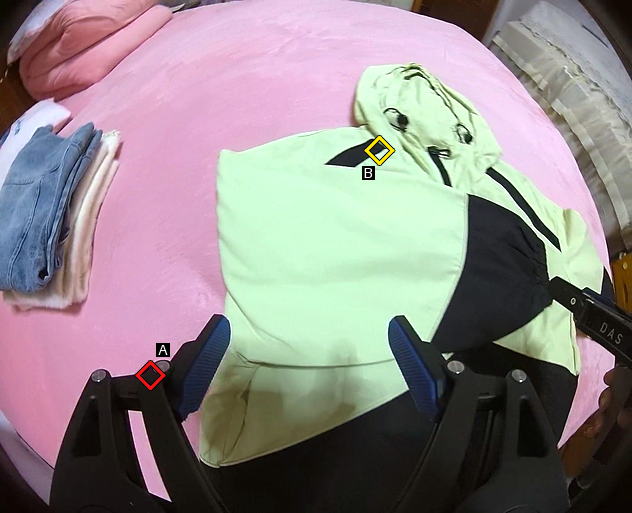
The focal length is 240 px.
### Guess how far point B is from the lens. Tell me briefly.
The depth is 26.8 cm.

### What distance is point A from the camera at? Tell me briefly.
Its depth is about 6.2 cm.

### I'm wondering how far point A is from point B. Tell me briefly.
approx 30.0 cm

